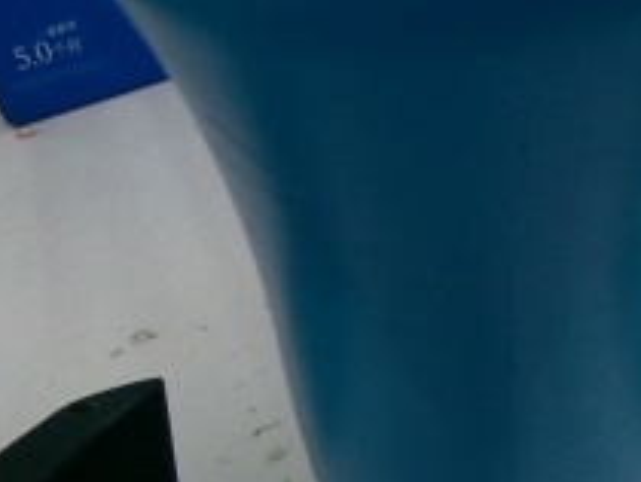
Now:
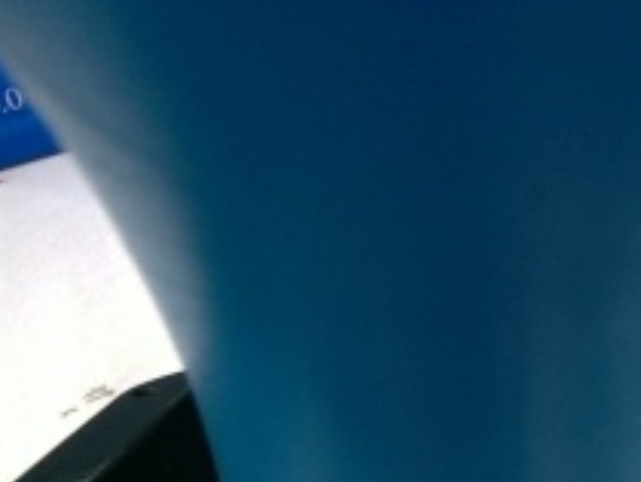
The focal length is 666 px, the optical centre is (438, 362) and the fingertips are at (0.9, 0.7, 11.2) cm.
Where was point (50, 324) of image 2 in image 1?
[92, 273]
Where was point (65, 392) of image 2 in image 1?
[110, 334]
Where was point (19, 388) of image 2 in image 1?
[69, 332]
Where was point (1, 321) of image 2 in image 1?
[43, 271]
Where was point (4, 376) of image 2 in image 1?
[54, 321]
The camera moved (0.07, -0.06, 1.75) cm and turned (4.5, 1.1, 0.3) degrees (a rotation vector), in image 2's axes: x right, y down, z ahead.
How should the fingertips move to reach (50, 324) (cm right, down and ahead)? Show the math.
In image 1: (92, 273)
Lens distortion: small
Corrected for the turn = (92, 273) rotated by (-4.5, -1.1, -0.3) degrees = (78, 327)
Disparity in x = 78 - 50 = 28 px
Pixels from centre = 78 - 438 = -360 px
Depth = (focal length * move right - pixels from centre * move ahead) / disparity = (666 * 0.07 - (-360) * 1.75) / 28 = (46.62 - (-630)) / 28 = 676.62 / 28 = 24.2 cm
Right of the camera = (x - centre x) * depth / focal length = (50 - 438) * 24.2 / 666 = -14.1 cm
Down from the camera = (y - centre y) * depth / focal length = (324 - 362) * 24.2 / 666 = -1.4 cm
Offset = (right, down, depth) - fingertips = (-14.1, -1.4, 24.2) - (0.9, 0.7, 11.2) = (-15.0, -2.1, 13.0) cm
Would the fingertips close on that exact spot? no
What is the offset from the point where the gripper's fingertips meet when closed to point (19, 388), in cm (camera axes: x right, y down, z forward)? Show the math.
In image 1: (69, 332)
Lens distortion: small
Corrected for the turn = (69, 332) rotated by (-4.5, -1.1, -0.3) degrees = (52, 386)
Disparity in x = 52 - 19 = 33 px
Pixels from centre = 52 - 438 = -386 px
Depth = (focal length * move right - pixels from centre * move ahead) / disparity = (666 * 0.07 - (-386) * 1.75) / 33 = (46.62 - (-675.5)) / 33 = 722.12 / 33 = 21.9 cm
Right of the camera = (x - centre x) * depth / focal length = (19 - 438) * 21.9 / 666 = -13.8 cm
Down from the camera = (y - centre y) * depth / focal length = (388 - 362) * 21.9 / 666 = 0.9 cm
Offset = (right, down, depth) - fingertips = (-13.8, 0.9, 21.9) - (0.9, 0.7, 11.2) = (-14.7, 0.2, 10.7) cm
Would the fingertips close on that exact spot? no
